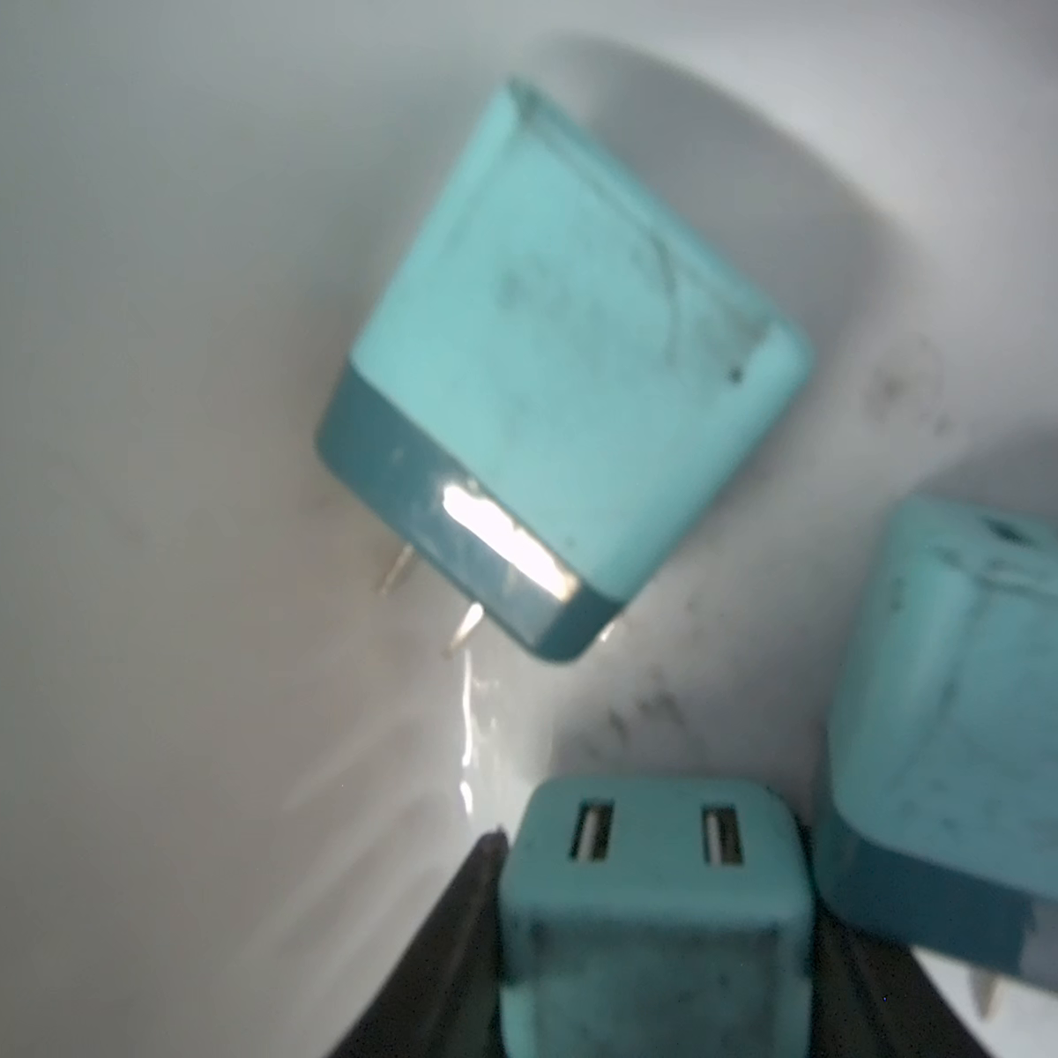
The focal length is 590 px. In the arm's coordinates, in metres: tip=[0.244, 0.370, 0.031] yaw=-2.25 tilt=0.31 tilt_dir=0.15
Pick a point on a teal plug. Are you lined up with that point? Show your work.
Teal plug: at (698, 989)
Where the gripper would land: (622, 871)
Gap right in the image ≈ 0.014 m
Gap up in the image ≈ 0.009 m, after correcting for the viewing angle (in raw pixels, the point is below the landing spot)
Image right, in the arm's axes = (cos(yaw), sin(yaw)) = (cos(-2.25), sin(-2.25)) = (-0.628, -0.778)
Image up, in the arm's axes = (-sin(yaw), cos(yaw)) = (0.778, -0.628)
Move = gap right * image right + gap up * image up = 0.014 * (-0.628, -0.778) + 0.009 * (0.778, -0.628) = (-0.002, -0.017) m
Target = tip + move = (0.244, 0.370) + (-0.002, -0.017) = (0.242, 0.353) m
Length of the move = sqrt((-0.002)^2 + (-0.017)^2) = 0.017 m
Lined up (within 0.02 m)? 0.017 < 0.02, so yes
